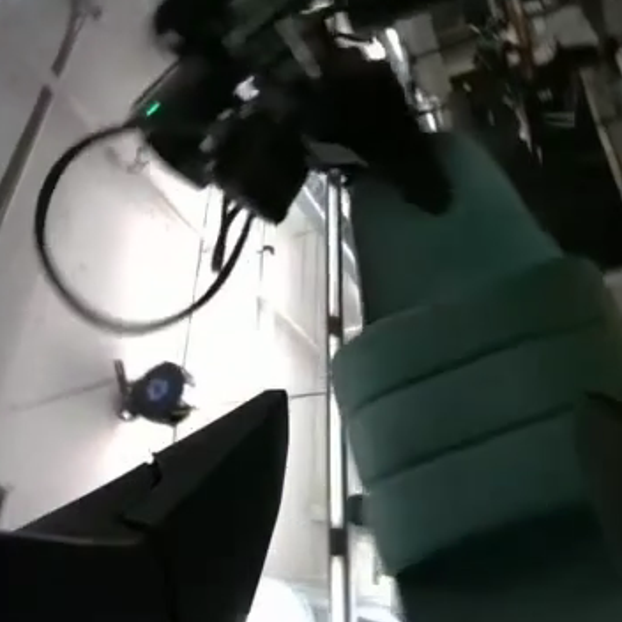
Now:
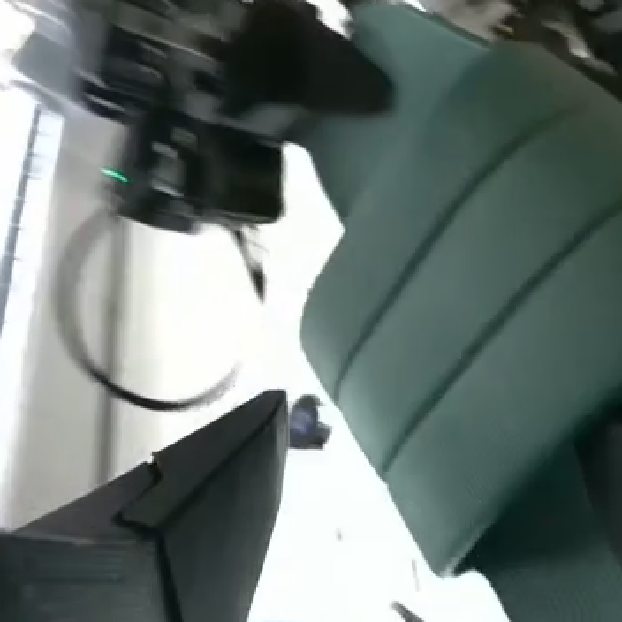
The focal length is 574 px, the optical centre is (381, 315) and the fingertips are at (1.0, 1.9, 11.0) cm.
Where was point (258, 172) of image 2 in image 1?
[281, 174]
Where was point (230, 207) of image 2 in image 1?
[249, 192]
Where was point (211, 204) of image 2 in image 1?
[237, 180]
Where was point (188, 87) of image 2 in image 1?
[280, 83]
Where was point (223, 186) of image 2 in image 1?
[252, 170]
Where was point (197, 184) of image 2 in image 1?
[234, 156]
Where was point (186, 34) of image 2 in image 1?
[299, 48]
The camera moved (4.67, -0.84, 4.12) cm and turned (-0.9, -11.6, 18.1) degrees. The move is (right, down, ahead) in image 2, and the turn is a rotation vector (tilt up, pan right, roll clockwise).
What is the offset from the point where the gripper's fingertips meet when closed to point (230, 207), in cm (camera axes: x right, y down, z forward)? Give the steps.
Match in image 1: (249, 192)
Lens distortion: small
Corrected for the turn = (249, 192) rotated by (0.9, 11.6, -18.1) degrees = (334, 215)
Parallax in x = 334 − 230 = 104 px
Pixels from centre = 334 − 381 = -47 px
Depth = (focal length × move right − pixels from centre × move ahead) ÷ parallax = (574 × 4.67 − (-47) × 4.12) ÷ 104 = (2680.58 − (-193.64)) ÷ 104 = 2874.22 ÷ 104 = 27.6 cm
Right of the camera = (x − centre x) × depth ÷ focal length = (230 − 381) × 27.6 ÷ 574 = -7.3 cm
Down from the camera = (y − centre y) × depth ÷ focal length = (207 − 315) × 27.6 ÷ 574 = -5.2 cm
From the fingertips = (right, down, depth) − fingertips = (-7.3, -5.2, 27.6) − (1.0, 1.9, 11.0) = (-8.3, -7.1, 16.6) cm
Would closing now pinch that exact spot? no
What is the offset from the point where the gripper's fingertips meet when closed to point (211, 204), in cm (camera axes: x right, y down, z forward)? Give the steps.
Match in image 1: (237, 180)
Lens distortion: small
Corrected for the turn = (237, 180) rotated by (0.9, 11.6, -18.1) degrees = (319, 208)
Parallax in x = 319 − 211 = 108 px
Pixels from centre = 319 − 381 = -62 px
Depth = (focal length × move right − pixels from centre × move ahead) ÷ parallax = (574 × 4.67 − (-62) × 4.12) ÷ 108 = (2680.58 − (-255.44)) ÷ 108 = 2936.02 ÷ 108 = 27.2 cm
Right of the camera = (x − centre x) × depth ÷ focal length = (211 − 381) × 27.2 ÷ 574 = -8.1 cm
Down from the camera = (y − centre y) × depth ÷ focal length = (204 − 315) × 27.2 ÷ 574 = -5.3 cm
From the fingertips = (right, down, depth) − fingertips = (-8.1, -5.3, 27.2) − (1.0, 1.9, 11.0) = (-9.1, -7.2, 16.2) cm
Would closing now pinch that exact spot? no
